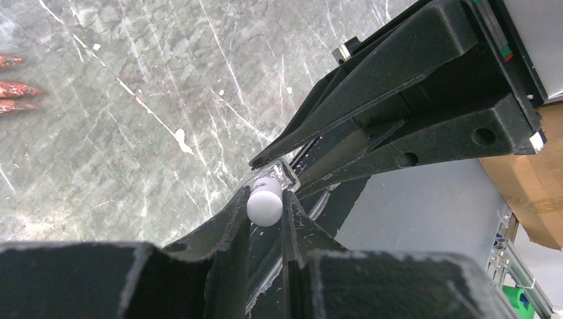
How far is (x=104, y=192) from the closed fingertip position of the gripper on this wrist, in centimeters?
22.6

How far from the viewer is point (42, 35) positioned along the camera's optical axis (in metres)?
0.28

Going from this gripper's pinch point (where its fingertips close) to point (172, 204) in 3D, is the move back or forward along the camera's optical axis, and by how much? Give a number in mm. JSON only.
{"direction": "forward", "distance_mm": 174}

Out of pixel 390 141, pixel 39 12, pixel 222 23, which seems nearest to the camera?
pixel 390 141

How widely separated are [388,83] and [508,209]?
81.6 centimetres

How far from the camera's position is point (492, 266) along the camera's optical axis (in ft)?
2.13

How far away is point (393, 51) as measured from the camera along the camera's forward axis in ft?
0.38

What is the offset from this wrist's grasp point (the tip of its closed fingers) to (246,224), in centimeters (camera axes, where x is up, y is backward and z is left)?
(-0.7, 3.9, 0.7)

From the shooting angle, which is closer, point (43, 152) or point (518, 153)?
point (518, 153)

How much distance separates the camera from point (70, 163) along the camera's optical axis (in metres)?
0.28

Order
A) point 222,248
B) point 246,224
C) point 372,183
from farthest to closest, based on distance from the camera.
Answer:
point 372,183, point 246,224, point 222,248

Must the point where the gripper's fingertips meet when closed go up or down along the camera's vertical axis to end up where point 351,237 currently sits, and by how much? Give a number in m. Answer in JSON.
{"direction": "down", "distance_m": 0.101}

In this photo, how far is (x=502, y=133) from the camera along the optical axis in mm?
107

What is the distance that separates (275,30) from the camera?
429 millimetres

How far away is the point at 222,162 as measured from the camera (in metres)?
0.36

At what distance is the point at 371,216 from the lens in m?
0.47

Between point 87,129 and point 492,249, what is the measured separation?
81.5cm

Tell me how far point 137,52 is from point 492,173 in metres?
0.77

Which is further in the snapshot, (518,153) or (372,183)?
(372,183)

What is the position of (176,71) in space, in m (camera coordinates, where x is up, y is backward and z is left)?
(0.109, -0.346, 0.126)

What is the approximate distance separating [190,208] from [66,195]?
120 millimetres

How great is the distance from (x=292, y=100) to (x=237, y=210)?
0.34m

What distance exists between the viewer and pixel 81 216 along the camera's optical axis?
27.9cm

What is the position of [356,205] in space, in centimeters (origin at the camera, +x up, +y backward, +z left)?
(-7.1, -45.7, -12.1)

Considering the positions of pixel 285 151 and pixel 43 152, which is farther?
pixel 43 152

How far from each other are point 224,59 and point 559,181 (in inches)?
27.80

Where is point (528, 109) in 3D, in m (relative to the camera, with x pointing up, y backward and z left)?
(0.020, -0.110, -0.096)
